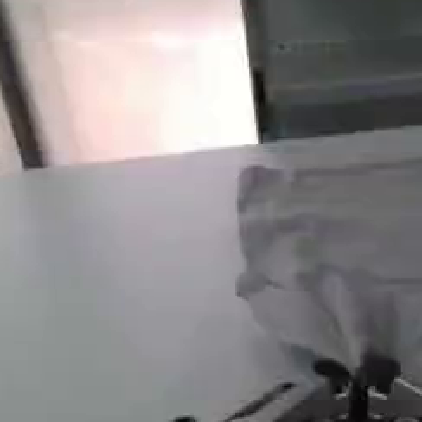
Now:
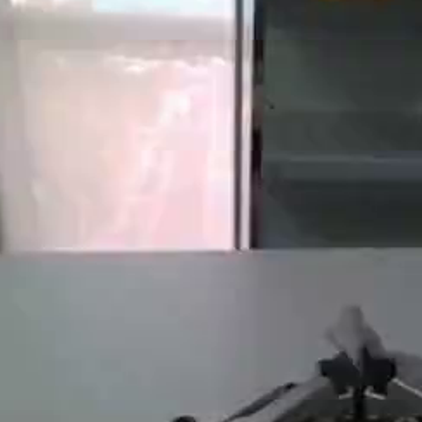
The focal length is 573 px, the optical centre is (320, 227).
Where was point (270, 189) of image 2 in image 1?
[290, 125]
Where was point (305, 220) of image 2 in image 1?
hidden
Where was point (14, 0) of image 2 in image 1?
out of view
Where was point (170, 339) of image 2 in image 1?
[169, 205]
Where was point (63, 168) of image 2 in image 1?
[103, 132]
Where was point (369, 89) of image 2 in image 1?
[372, 17]
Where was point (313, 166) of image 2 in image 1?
[318, 93]
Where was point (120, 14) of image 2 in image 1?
out of view
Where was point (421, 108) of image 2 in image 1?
out of view
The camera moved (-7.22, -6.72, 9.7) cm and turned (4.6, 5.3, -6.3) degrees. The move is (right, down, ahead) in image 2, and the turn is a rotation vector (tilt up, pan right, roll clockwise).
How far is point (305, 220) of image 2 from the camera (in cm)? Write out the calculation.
Match in image 1: hidden, so can't triangulate
Depth ≈ 142.3 cm
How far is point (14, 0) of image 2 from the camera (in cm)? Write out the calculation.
Match in image 1: out of view, so can't triangulate
Depth ≈ 139.8 cm
